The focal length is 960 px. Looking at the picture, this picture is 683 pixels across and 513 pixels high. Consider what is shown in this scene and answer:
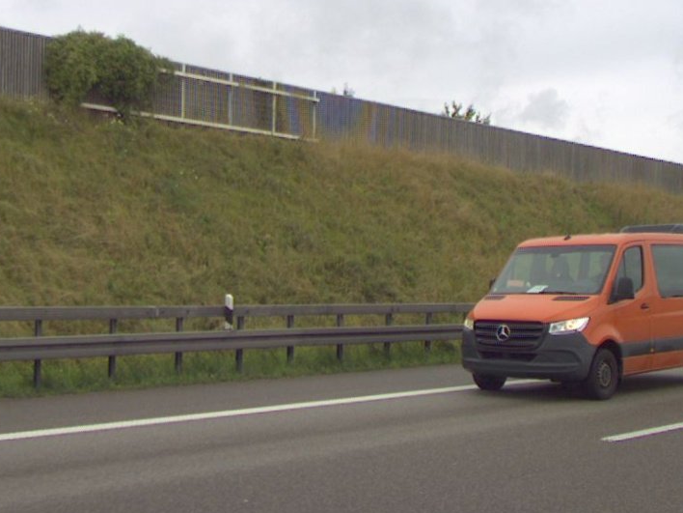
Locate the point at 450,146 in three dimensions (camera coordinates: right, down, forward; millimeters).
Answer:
(4424, -4433, 41611)

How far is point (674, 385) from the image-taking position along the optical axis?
15398 mm

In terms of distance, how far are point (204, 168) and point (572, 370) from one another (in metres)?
16.5

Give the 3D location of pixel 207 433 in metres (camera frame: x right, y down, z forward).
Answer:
(-1.36, 1.71, 9.54)

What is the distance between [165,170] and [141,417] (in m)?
16.7

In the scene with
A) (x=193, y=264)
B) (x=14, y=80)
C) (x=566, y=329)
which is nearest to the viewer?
(x=566, y=329)

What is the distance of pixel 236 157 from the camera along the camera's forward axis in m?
29.4

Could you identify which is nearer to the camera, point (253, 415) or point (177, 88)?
point (253, 415)

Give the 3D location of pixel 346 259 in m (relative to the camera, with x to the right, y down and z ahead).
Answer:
(0.10, 0.08, 26.55)

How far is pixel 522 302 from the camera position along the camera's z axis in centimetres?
1401

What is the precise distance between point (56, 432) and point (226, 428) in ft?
5.74

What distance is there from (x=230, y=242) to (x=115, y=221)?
338 centimetres

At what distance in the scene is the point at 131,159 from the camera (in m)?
25.9

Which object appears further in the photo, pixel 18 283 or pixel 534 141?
pixel 534 141

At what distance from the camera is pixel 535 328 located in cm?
1360

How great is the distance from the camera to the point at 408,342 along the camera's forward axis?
23762 millimetres

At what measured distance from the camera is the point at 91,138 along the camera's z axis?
85.5 ft

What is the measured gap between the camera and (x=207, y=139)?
29.3 meters

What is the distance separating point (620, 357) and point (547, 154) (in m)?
34.4

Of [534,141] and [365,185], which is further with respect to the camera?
[534,141]

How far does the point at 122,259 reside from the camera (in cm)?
2152

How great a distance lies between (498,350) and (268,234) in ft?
40.0

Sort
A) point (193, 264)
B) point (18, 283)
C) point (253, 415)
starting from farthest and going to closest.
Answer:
point (193, 264)
point (18, 283)
point (253, 415)
